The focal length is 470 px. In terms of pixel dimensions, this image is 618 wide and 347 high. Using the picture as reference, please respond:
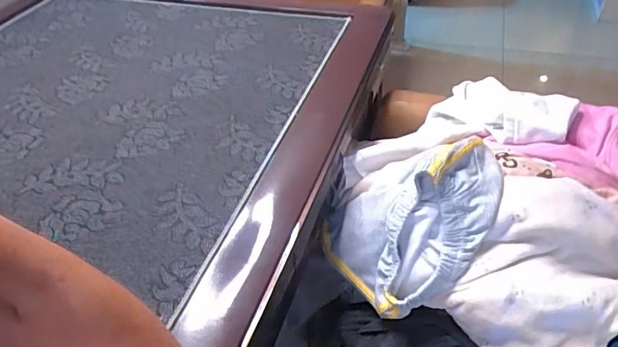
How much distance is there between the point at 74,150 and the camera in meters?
0.749

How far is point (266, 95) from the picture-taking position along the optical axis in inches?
32.93

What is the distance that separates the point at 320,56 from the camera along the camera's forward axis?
3.049ft

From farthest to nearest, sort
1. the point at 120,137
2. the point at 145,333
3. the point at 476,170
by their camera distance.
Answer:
the point at 120,137 > the point at 476,170 > the point at 145,333

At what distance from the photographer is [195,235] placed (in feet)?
1.978

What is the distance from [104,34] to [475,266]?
2.983ft

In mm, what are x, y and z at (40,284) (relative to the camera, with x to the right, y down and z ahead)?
(-180, 74, 317)

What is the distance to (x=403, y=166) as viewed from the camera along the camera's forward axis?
0.775 m

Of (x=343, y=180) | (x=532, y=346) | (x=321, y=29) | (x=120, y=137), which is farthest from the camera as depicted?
(x=321, y=29)

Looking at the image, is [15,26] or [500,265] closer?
[500,265]

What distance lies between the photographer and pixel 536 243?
2.110 ft

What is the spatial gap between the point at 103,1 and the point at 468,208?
1.023 meters

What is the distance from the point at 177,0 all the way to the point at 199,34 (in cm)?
17.3

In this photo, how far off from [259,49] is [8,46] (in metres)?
0.579

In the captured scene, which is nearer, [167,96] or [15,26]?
[167,96]

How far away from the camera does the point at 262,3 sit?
1105mm

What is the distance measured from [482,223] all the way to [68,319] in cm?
52.0

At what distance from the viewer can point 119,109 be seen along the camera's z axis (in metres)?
0.830

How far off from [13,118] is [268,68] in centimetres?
45.7

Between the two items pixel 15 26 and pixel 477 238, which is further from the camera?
pixel 15 26

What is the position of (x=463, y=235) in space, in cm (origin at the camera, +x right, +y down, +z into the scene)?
(21.3, 8.5, 65.2)

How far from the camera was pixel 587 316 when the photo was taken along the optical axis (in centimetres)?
59.5

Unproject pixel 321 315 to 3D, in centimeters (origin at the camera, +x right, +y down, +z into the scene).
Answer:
(2.1, 24.8, 82.8)
